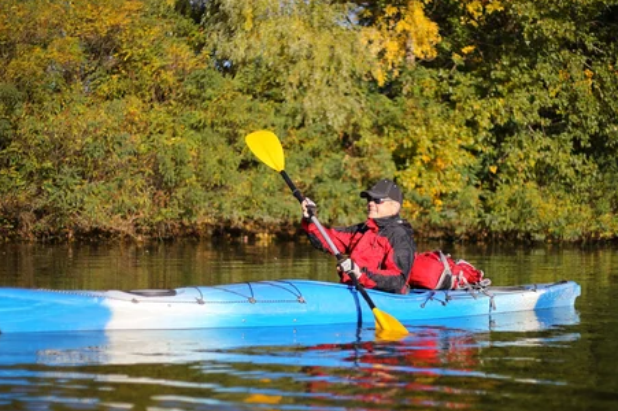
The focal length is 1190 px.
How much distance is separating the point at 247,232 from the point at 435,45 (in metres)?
5.34

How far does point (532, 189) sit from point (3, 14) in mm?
10483

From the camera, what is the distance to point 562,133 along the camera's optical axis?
937 inches

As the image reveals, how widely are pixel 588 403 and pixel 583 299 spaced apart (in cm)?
603

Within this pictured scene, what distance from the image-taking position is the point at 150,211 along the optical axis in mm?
21817

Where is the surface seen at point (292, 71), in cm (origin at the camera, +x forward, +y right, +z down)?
(2143, -29, -239)

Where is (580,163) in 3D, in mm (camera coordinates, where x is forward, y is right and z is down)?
(23674, 5406, -834)

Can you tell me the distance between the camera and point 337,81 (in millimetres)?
21686

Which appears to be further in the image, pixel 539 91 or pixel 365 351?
pixel 539 91

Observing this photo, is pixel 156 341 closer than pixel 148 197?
Yes

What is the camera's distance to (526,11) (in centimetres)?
2266

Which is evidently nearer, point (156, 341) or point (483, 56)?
point (156, 341)

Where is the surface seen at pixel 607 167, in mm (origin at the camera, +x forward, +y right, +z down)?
(24215, 6093, -770)

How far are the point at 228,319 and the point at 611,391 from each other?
3.41m

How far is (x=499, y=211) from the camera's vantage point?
23320mm

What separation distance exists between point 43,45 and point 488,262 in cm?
966

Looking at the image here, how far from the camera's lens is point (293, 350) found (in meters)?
8.53

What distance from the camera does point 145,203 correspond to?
2157 centimetres

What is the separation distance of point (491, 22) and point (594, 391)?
60.4 ft

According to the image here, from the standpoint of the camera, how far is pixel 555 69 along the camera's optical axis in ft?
77.0

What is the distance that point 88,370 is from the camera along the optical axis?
7.50 meters
